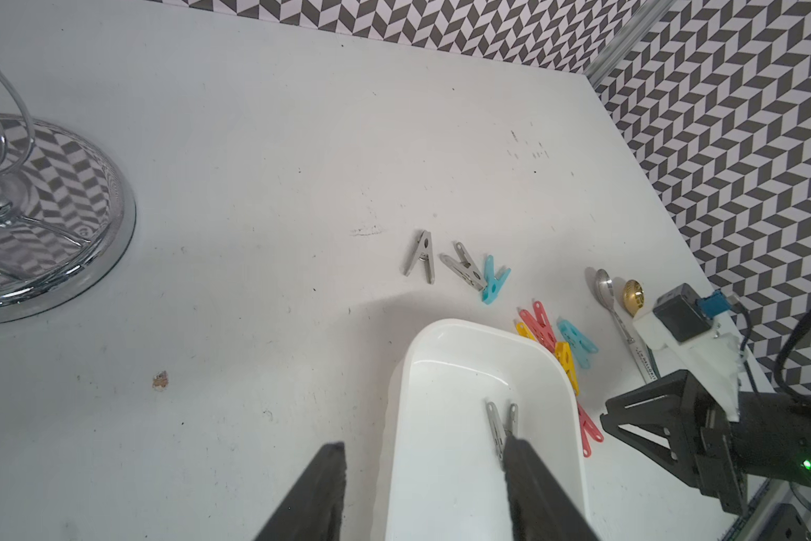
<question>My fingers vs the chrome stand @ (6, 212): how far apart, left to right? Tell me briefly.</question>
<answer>About 27.5 cm left, I think.</answer>
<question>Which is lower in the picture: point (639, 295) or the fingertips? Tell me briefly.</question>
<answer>The fingertips are lower in the picture.</answer>
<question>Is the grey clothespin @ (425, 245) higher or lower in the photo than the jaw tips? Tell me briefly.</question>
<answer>The grey clothespin @ (425, 245) is higher in the photo.</answer>
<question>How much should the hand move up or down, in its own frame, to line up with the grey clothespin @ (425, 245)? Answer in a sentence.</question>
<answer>It's 8.8 cm down in the gripper's frame.</answer>
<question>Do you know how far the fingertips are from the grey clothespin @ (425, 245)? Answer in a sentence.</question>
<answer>That's about 30.8 cm.</answer>
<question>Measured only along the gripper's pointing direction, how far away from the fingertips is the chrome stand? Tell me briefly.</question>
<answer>Approximately 16.4 cm.</answer>
